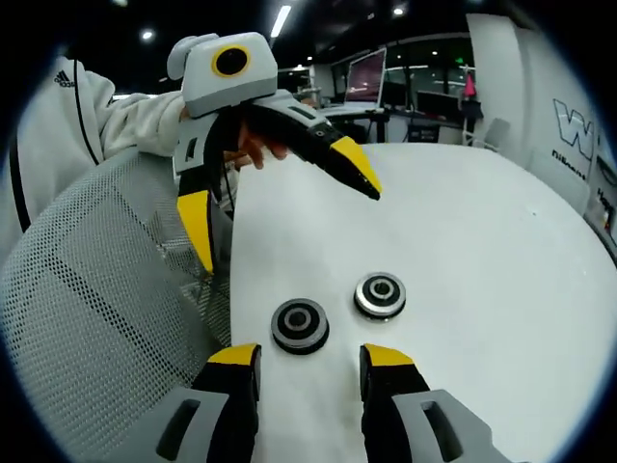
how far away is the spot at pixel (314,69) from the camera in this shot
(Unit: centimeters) 319.7
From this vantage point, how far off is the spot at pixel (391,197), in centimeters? 28.2
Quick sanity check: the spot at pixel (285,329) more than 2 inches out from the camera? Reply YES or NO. YES
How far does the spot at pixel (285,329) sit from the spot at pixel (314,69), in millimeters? 4874
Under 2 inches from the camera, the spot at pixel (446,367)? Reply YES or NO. NO
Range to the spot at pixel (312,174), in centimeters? 37.7
